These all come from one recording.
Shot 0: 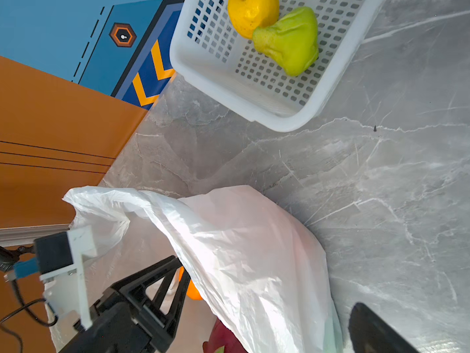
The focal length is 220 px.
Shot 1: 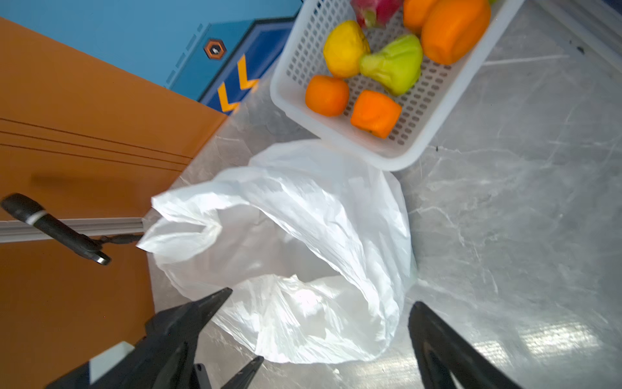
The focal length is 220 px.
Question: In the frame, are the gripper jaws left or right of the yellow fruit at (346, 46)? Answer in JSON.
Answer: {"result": "left"}

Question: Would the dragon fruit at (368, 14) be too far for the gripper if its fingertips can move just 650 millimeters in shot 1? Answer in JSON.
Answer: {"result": false}

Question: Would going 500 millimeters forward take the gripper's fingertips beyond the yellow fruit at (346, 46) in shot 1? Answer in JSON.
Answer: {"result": true}

